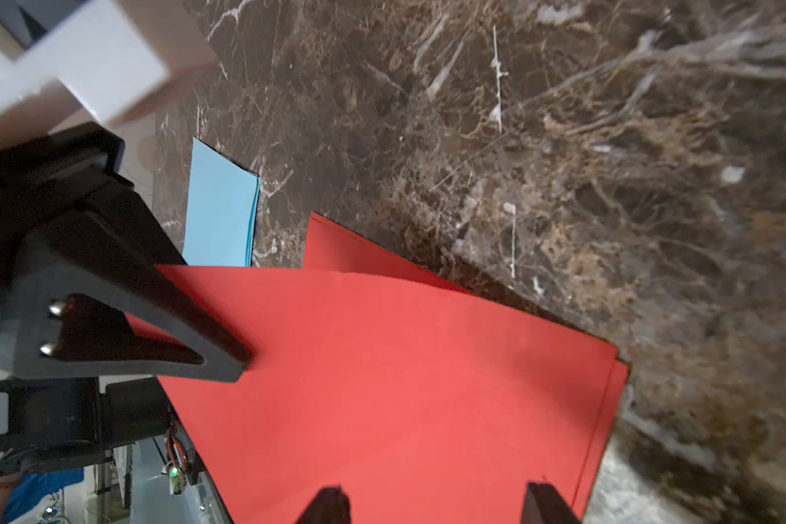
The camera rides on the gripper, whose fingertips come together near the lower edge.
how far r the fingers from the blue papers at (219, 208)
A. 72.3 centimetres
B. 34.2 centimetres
B.

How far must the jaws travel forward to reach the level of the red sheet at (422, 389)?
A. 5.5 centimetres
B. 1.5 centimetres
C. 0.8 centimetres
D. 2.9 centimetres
A.

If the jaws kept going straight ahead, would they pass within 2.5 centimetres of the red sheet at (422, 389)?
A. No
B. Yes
B.

